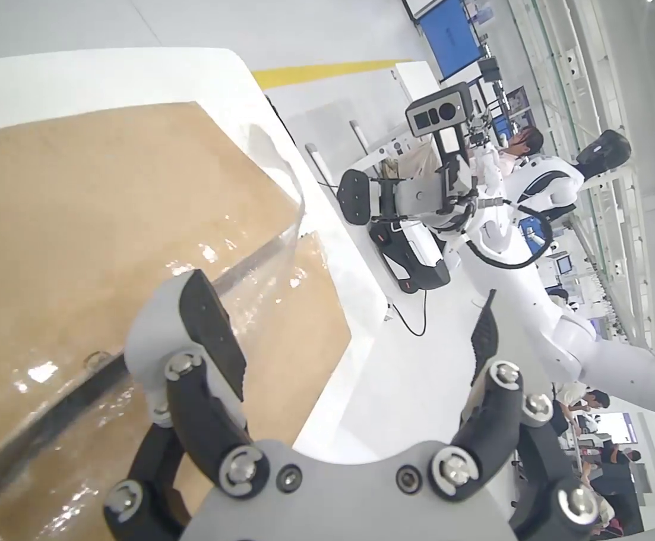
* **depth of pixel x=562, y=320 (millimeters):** 427
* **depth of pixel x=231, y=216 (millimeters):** 198
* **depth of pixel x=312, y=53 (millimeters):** 2085
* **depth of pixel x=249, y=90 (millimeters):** 508
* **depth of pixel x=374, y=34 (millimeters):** 3346
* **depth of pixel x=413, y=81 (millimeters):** 1318
